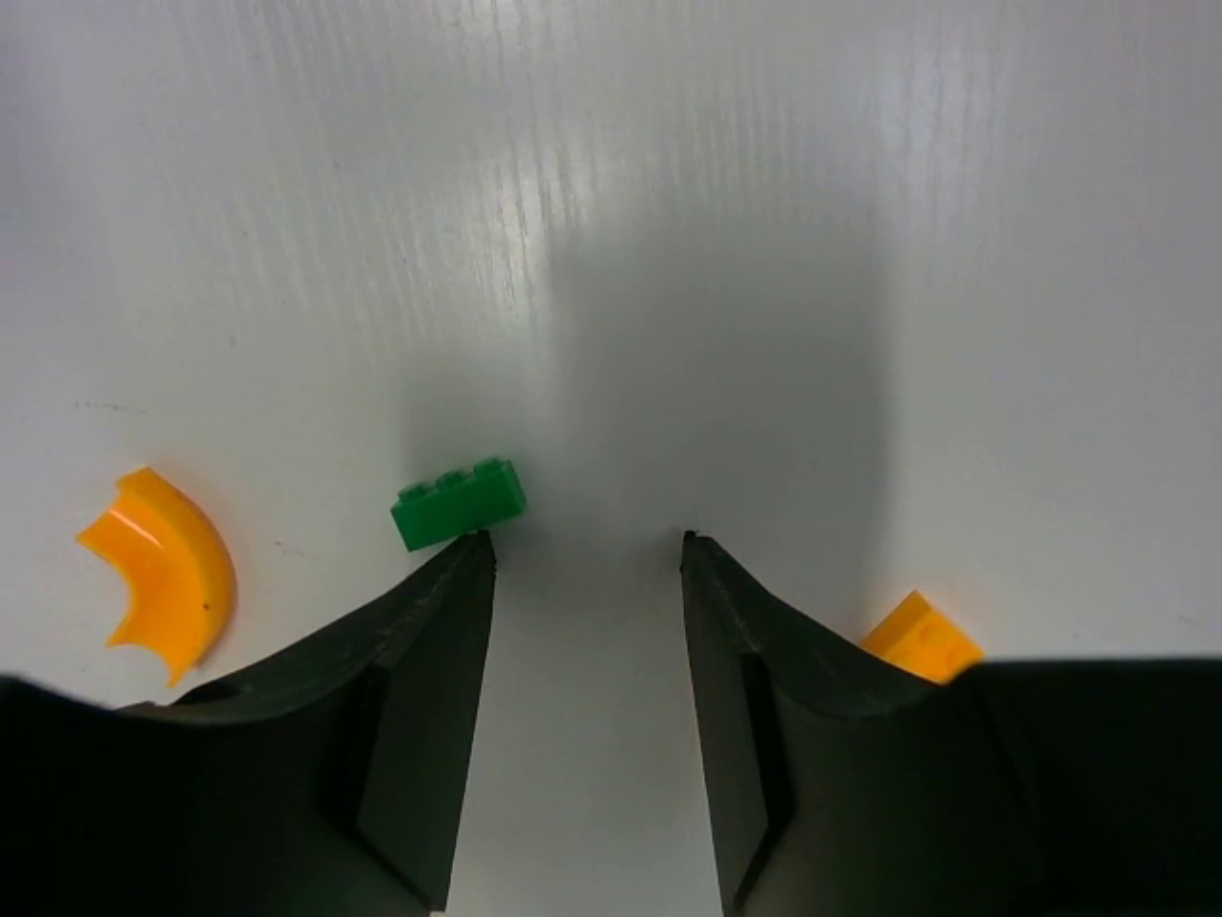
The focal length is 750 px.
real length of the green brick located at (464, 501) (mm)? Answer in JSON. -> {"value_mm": 25}
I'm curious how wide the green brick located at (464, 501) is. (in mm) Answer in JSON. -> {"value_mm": 12}
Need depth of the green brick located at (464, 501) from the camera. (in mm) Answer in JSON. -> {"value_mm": 143}
